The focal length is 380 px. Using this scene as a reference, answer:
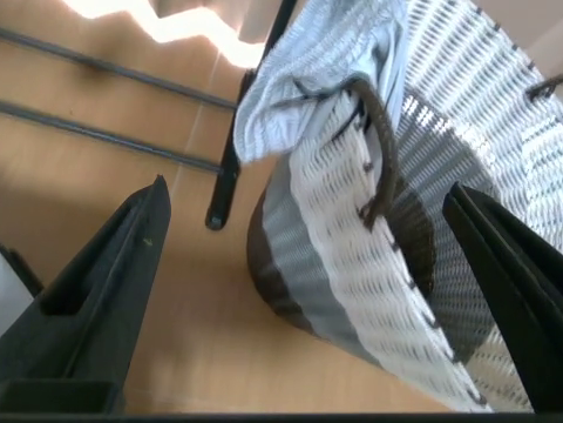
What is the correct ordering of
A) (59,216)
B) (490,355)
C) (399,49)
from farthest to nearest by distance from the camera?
(59,216)
(490,355)
(399,49)

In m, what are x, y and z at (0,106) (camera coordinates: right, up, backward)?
(-0.498, 0.186, -0.668)

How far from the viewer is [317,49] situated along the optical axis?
316mm

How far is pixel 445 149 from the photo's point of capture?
2.064ft

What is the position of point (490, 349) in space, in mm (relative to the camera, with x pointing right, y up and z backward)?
(264, -174, -480)

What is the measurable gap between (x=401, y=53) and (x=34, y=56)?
697 mm

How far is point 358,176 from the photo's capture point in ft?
1.16

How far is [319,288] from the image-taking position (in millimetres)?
486

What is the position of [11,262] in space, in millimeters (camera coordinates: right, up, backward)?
(-315, -59, -439)

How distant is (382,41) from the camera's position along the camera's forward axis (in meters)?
0.32

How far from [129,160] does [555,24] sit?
960 millimetres

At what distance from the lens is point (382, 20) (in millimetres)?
304

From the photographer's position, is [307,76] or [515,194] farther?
[515,194]

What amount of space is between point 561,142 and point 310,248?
339 mm

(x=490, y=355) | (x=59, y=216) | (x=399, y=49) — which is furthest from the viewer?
(x=59, y=216)

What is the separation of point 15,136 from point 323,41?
2.029 feet

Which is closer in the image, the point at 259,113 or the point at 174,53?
the point at 259,113

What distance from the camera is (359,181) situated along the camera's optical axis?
0.35 m

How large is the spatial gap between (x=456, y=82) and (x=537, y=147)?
0.458 ft

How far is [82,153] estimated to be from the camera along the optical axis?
27.65 inches

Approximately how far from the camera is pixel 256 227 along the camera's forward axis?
651 mm

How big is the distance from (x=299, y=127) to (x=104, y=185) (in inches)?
18.32

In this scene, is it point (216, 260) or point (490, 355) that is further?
point (216, 260)
